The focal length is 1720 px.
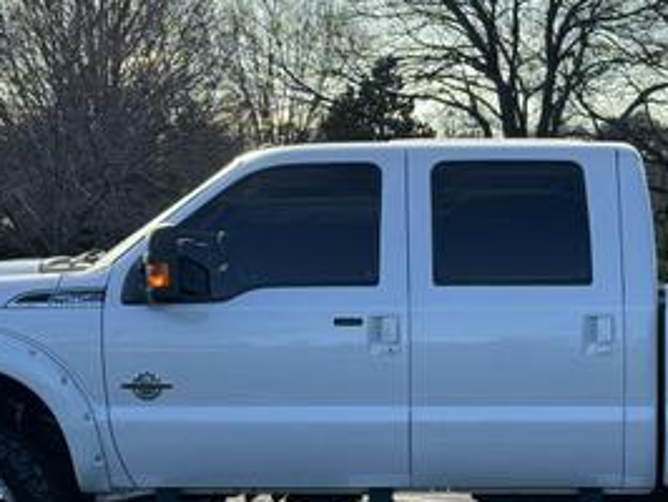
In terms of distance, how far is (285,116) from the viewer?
55.4 meters

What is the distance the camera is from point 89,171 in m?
38.0

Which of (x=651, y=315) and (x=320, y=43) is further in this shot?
(x=320, y=43)

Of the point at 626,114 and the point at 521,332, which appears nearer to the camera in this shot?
the point at 521,332

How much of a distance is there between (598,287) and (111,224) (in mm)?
32132

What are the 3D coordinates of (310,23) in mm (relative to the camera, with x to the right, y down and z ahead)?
(-704, -6985, 54218)

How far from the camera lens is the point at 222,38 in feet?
157

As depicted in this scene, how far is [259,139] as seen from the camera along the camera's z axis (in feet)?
176

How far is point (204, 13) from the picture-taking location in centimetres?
4474

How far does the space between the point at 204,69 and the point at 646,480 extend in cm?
3560

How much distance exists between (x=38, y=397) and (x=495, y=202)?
92.1 inches

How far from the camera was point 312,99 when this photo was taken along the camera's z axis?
53.5 meters

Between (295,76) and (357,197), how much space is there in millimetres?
46323

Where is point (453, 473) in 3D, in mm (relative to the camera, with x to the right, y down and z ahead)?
(553, 1033, 7971)

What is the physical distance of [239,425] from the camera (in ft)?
26.4

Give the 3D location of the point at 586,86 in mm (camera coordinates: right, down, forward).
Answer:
(7596, -4952, 52045)

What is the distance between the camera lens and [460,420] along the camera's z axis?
26.0 feet

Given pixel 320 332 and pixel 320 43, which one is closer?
pixel 320 332

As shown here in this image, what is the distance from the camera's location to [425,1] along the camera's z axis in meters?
52.3

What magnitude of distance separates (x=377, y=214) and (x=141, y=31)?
34461 millimetres

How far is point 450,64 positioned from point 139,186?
607 inches
